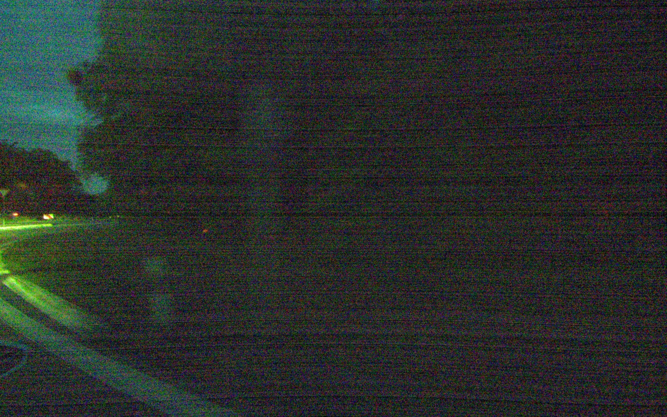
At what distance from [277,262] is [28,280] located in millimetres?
5231

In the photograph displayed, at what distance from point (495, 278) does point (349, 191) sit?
3002 millimetres

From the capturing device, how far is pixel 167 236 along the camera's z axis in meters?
13.2

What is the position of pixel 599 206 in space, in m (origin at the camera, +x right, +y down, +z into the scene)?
(4.03, -0.12, 5.17)

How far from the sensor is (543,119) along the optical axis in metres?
5.10

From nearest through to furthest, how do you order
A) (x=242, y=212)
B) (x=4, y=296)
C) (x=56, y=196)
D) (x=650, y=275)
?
1. (x=650, y=275)
2. (x=4, y=296)
3. (x=242, y=212)
4. (x=56, y=196)

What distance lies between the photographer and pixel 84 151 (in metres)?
15.3

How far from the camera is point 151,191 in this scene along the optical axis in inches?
507

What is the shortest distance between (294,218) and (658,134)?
6361mm

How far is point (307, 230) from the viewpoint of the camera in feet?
26.0

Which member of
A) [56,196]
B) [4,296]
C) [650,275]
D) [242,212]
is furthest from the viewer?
[56,196]

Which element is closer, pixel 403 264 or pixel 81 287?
pixel 403 264

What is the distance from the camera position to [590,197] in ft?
17.5

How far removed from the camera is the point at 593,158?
4.58 metres

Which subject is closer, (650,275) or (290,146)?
(650,275)

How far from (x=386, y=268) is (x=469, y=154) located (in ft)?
7.98

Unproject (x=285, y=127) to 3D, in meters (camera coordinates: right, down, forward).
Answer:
(-0.64, -1.11, 4.46)

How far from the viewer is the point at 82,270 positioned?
906 centimetres

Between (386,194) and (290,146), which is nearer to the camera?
(386,194)

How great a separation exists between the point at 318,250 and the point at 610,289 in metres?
5.10

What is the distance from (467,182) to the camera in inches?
234

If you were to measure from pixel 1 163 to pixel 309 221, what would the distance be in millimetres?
69671

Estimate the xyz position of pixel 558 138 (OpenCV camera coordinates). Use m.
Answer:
(3.46, -1.13, 5.26)
